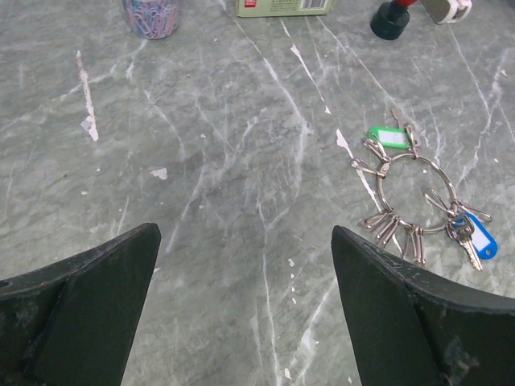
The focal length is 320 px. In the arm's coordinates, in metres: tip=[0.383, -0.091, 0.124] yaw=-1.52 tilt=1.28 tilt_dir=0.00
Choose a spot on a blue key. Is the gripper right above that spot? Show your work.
Blue key: pixel (481, 238)
Spot straight below the gripper: (238, 274)
Offset right in the image: about 0.229 m
Offset up in the image: about 0.038 m
Image right, in the arm's axes = (cos(yaw), sin(yaw)) = (cos(-1.52), sin(-1.52)) = (0.051, -0.999)
Image up, in the arm's axes = (-sin(yaw), cos(yaw)) = (0.999, 0.051)
Move = offset right * image right + offset up * image up = 0.229 * (0.051, -0.999) + 0.038 * (0.999, 0.051) = (0.050, -0.227) m
Goal = tip + move = (0.383, -0.091) + (0.050, -0.227) = (0.433, -0.318) m
Length of the move = sqrt(0.050^2 + (-0.227)^2) = 0.232 m
Lined up (within 0.02 m)? 0.232 >= 0.02, so no
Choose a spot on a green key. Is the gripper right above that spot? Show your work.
Green key: pixel (388, 138)
Spot straight below the gripper: (238, 274)
Offset right in the image: about 0.151 m
Offset up in the image: about 0.140 m
Image right, in the arm's axes = (cos(yaw), sin(yaw)) = (cos(-1.52), sin(-1.52)) = (0.051, -0.999)
Image up, in the arm's axes = (-sin(yaw), cos(yaw)) = (0.999, 0.051)
Move = offset right * image right + offset up * image up = 0.151 * (0.051, -0.999) + 0.140 * (0.999, 0.051) = (0.148, -0.144) m
Goal = tip + move = (0.383, -0.091) + (0.148, -0.144) = (0.531, -0.235) m
Length of the move = sqrt(0.148^2 + (-0.144)^2) = 0.206 m
Lined up (within 0.02 m)? 0.206 >= 0.02, so no
